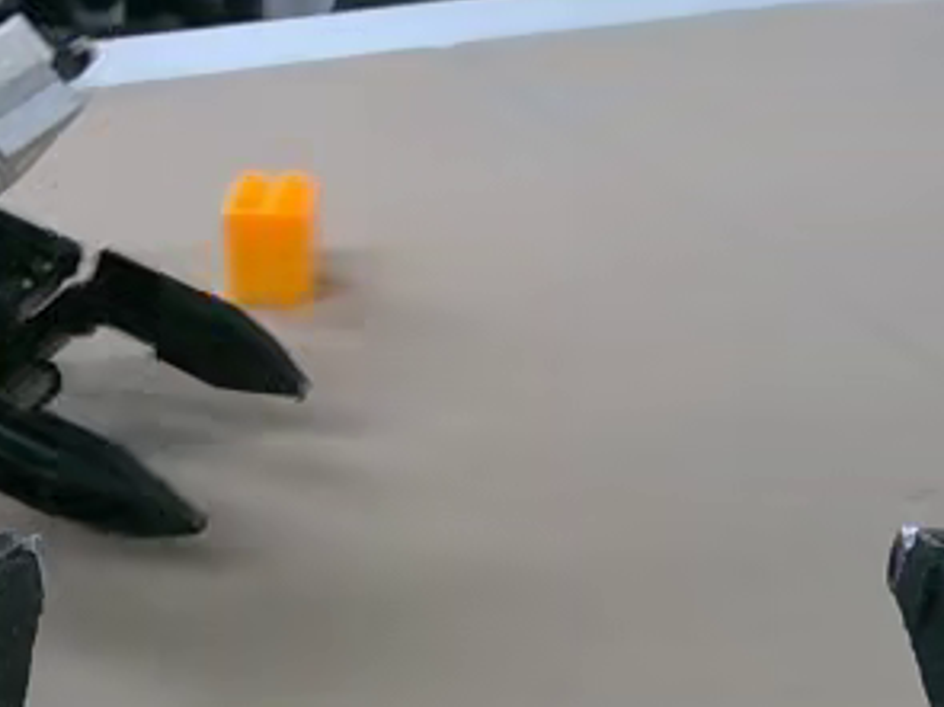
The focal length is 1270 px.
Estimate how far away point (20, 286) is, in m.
0.342
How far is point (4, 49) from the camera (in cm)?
30.5
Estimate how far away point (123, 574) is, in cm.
33.2
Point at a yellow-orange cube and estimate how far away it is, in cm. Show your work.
Pixel: (270, 219)
Opposite edges: (272, 177), (272, 305)
Size in pixels = 305 − 177 = 128 px
Actual size ≈ 4.7 cm
Distance = focal length × actual size ÷ size in pixels = 1270 × 4.7 ÷ 128 = 46.6 cm
